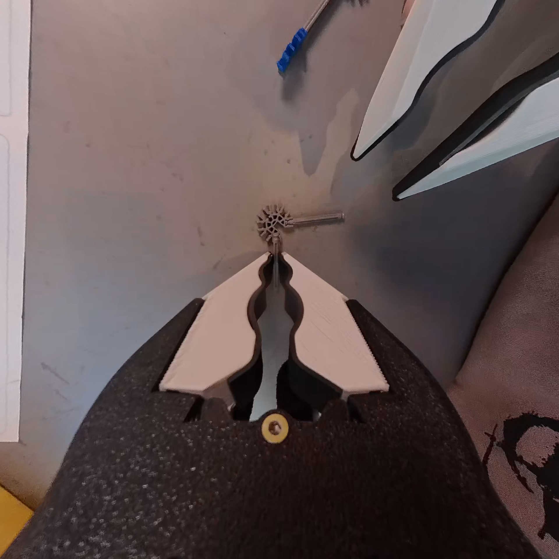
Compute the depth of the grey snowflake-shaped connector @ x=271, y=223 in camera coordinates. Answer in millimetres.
146 millimetres
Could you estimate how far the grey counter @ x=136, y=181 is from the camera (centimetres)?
12.4 centimetres
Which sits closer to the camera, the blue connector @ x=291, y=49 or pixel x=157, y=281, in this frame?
The blue connector @ x=291, y=49
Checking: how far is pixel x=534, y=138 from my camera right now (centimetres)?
8.0 centimetres
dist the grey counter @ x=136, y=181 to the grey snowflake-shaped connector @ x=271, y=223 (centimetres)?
7.6 centimetres
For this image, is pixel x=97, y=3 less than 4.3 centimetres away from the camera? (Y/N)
N
